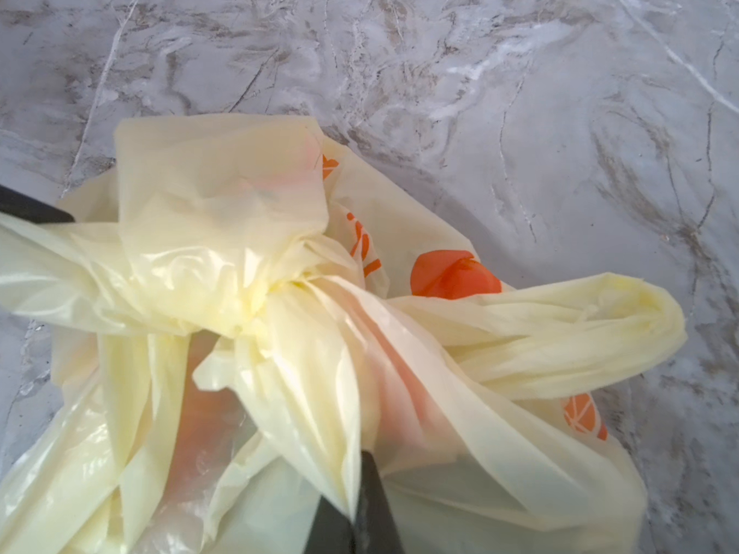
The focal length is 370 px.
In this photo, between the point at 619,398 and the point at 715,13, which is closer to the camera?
the point at 619,398

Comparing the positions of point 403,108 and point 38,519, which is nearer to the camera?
point 38,519

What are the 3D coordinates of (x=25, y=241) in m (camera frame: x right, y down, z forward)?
(-0.089, -0.009, 0.090)

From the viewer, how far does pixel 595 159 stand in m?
0.254

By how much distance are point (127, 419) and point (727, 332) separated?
29.2 cm

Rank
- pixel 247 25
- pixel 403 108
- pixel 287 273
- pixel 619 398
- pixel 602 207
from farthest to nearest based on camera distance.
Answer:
pixel 247 25 → pixel 403 108 → pixel 602 207 → pixel 619 398 → pixel 287 273

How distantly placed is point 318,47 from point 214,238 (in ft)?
0.905

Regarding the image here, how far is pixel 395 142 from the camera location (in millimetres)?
268

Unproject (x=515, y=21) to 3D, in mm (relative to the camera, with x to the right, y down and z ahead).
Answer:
(121, -200, 302)

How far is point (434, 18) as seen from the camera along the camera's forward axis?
30.9 centimetres

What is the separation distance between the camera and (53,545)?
0.114 meters

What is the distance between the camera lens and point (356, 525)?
7.1 cm

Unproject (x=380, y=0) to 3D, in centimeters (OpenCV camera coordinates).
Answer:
(0.9, -23.3, 32.0)

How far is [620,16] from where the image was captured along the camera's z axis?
0.298 meters

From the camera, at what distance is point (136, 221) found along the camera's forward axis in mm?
95

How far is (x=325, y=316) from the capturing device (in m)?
0.088

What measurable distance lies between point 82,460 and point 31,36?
1.387ft

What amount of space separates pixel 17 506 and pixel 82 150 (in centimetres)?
26.4

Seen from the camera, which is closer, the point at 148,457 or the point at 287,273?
the point at 287,273

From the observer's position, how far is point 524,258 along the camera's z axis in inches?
9.18

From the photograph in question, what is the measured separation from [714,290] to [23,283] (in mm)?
316

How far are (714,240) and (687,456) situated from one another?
0.122m

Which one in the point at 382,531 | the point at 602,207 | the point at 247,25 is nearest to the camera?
the point at 382,531
